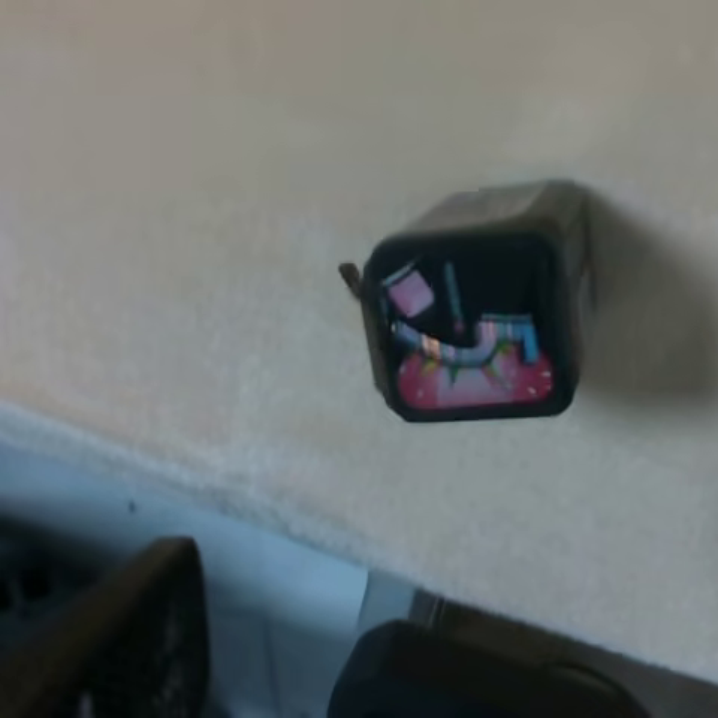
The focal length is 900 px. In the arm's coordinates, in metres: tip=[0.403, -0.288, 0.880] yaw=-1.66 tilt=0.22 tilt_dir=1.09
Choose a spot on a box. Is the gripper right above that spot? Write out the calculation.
Box: pixel (476, 320)
Going straight down, the gripper lands at: (567, 403)
Offset right in the image ~ -0.019 m
Offset up in the image ~ 0.017 m
Image right, in the arm's axes = (cos(yaw), sin(yaw)) = (cos(-1.66), sin(-1.66)) = (-0.089, -0.996)
Image up, in the arm's axes = (-sin(yaw), cos(yaw)) = (0.996, -0.089)
Move = offset right * image right + offset up * image up = -0.019 * (-0.089, -0.996) + 0.017 * (0.996, -0.089) = (0.019, 0.017) m
Target = tip + move = (0.403, -0.288) + (0.019, 0.017) = (0.422, -0.271) m
Distance to move = sqrt(0.019**2 + 0.017**2) = 0.025 m
Lined up (within 0.02 m)? 0.025 >= 0.02, so no
